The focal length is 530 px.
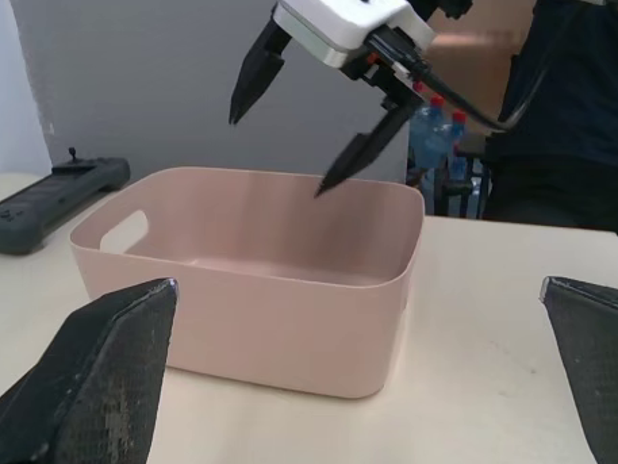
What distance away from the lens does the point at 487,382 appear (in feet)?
1.168

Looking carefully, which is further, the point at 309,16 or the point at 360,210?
the point at 360,210

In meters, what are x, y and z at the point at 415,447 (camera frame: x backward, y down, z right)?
(-0.311, 0.126, 0.063)

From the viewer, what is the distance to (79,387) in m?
0.062

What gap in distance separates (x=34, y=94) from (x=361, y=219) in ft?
1.946

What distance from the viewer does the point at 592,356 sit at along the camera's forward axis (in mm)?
83

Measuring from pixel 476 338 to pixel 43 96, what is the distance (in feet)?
2.289

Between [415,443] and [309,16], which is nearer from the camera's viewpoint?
[309,16]

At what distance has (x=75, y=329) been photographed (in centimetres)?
7.3

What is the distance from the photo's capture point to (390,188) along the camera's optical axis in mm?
420

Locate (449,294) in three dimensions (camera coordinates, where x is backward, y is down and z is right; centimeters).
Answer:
(-44.9, 5.2, 11.8)

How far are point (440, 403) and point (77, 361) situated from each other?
0.313 meters

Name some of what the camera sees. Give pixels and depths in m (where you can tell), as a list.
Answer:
- seated person (617, 122): 0.982 m
- container (267, 290)

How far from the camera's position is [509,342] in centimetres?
39.1

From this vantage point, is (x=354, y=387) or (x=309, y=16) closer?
(x=309, y=16)

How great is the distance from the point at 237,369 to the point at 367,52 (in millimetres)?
209

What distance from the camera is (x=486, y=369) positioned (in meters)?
0.367

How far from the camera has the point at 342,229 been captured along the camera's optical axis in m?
0.451
